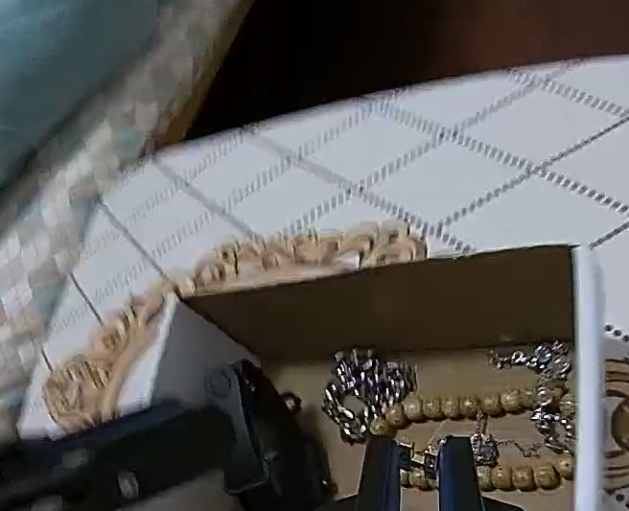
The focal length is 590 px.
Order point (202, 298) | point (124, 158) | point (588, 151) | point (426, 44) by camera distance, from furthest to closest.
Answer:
point (426, 44)
point (124, 158)
point (588, 151)
point (202, 298)

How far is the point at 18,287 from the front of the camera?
482 millimetres

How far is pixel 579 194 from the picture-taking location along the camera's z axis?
0.272m

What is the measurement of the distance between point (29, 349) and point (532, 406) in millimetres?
417

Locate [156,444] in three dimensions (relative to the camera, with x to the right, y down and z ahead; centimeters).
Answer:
(-4.1, 4.6, 14.0)

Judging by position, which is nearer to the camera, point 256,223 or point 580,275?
point 580,275

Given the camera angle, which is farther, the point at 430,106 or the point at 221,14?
the point at 221,14

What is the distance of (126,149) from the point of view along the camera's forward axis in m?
0.570

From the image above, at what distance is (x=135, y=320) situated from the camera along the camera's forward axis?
39.2cm

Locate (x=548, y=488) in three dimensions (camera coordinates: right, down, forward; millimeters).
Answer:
(89, 90, 204)

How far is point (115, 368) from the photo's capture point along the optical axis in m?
0.378

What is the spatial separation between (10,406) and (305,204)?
1.009 feet

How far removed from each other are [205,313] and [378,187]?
129 millimetres

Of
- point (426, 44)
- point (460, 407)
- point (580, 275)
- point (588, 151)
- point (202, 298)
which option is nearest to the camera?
point (580, 275)

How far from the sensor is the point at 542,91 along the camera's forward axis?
32.0cm

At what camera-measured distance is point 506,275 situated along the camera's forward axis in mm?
202

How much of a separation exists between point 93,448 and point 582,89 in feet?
1.005

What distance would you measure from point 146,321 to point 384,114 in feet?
0.678

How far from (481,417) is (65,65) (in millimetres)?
512

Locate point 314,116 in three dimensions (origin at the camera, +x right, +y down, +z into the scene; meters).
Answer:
(-0.001, -0.098, 0.410)

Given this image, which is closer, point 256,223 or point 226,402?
point 226,402

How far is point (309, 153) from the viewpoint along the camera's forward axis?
39.0 cm

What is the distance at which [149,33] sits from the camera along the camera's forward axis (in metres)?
0.632
